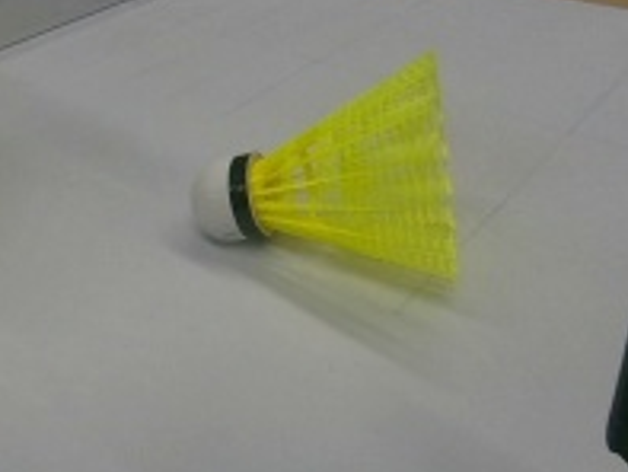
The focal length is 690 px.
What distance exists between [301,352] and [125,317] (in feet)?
0.170

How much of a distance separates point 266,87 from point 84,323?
0.534ft

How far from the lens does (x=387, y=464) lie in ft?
0.528

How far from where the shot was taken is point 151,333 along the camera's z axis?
0.624ft

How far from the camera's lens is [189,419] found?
167 mm

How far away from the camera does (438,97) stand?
0.633 ft

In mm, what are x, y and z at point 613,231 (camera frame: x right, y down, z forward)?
(95, -1, 241)

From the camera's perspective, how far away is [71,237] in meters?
0.223

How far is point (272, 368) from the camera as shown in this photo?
0.600ft

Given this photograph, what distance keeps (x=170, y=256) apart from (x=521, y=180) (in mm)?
130

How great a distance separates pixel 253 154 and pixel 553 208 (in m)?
0.106

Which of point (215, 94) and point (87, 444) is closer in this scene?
point (87, 444)

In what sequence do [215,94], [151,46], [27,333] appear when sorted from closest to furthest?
[27,333] → [215,94] → [151,46]

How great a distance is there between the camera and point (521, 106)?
12.19 inches

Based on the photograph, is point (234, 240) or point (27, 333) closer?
point (27, 333)

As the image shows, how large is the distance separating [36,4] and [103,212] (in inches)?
7.27

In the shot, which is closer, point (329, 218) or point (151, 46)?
point (329, 218)

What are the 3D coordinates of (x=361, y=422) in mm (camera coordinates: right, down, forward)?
(11, 46, 170)

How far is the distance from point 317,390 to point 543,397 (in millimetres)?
56

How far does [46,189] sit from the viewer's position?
24.6 cm

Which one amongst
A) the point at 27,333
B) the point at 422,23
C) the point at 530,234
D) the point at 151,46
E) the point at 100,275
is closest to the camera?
the point at 27,333

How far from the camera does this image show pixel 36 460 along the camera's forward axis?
0.502ft

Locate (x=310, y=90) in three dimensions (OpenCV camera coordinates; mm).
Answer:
(-3, -64, 318)
